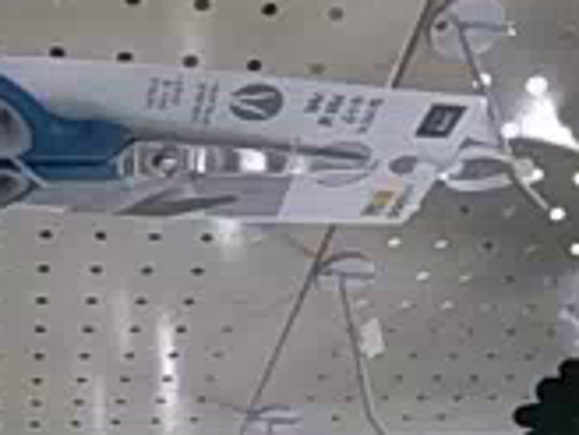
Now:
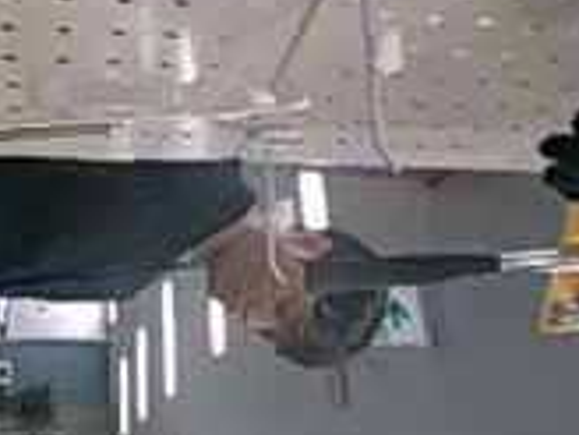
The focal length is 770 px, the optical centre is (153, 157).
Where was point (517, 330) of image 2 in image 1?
out of view
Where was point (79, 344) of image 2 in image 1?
out of view
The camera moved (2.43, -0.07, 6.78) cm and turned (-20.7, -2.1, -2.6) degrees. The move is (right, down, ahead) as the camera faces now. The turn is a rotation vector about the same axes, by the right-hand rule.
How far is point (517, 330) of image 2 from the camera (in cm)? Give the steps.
In image 1: out of view, so can't triangulate
Estimated depth: about 218.3 cm
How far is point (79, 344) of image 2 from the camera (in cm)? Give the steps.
In image 1: out of view, so can't triangulate
Estimated depth: about 730.1 cm
